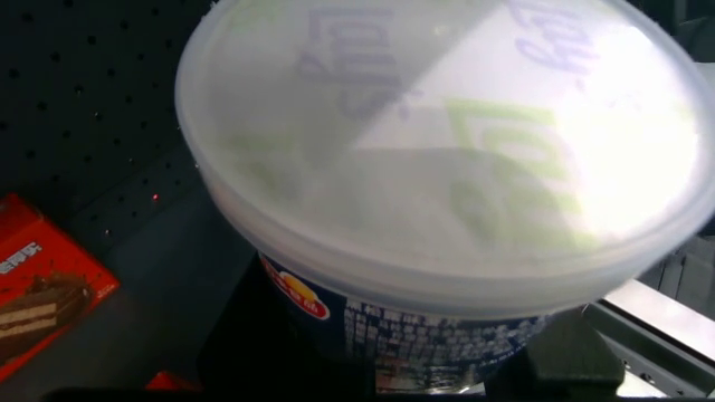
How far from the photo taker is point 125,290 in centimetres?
29.9

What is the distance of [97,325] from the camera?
0.934 feet

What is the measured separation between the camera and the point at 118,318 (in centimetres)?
28.9

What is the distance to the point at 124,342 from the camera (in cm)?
28.2

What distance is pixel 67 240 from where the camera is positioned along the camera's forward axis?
0.263 meters

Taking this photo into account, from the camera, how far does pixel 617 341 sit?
34.7 centimetres
